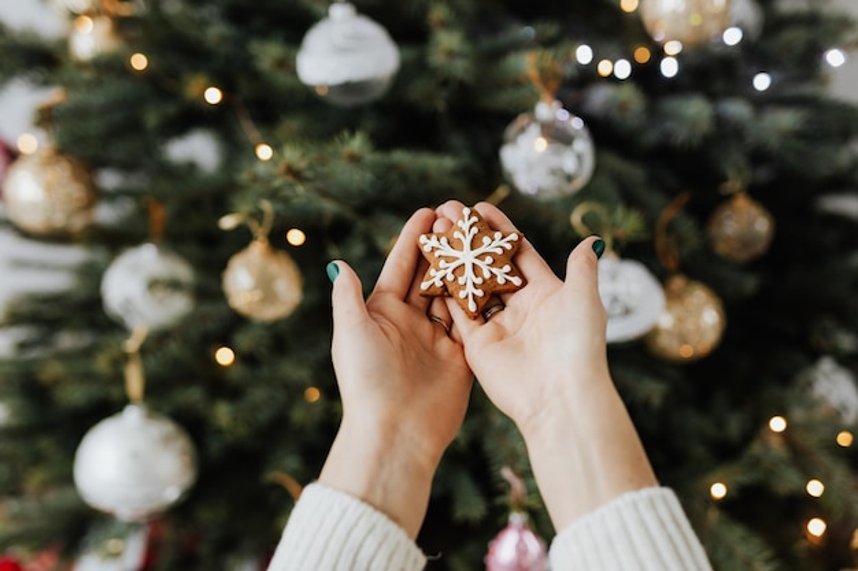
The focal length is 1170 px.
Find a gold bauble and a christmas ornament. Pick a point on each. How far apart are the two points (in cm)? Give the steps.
Gold bauble: at (687, 322), depth: about 86.2 cm
Christmas ornament: at (135, 464), depth: about 80.5 cm
Gap in the image plane: about 40.6 cm
Depth gap = 86.2 - 80.5 = 5.7 cm
Straight-line distance = sqrt(gap in the image plane^2 + depth gap^2) = sqrt(40.6^2 + 5.7^2) = 41.0 cm
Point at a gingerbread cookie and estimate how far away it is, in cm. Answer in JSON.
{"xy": [470, 263], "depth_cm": 65.7}
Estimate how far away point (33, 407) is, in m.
0.907
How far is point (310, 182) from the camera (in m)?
0.737
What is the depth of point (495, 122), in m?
0.947
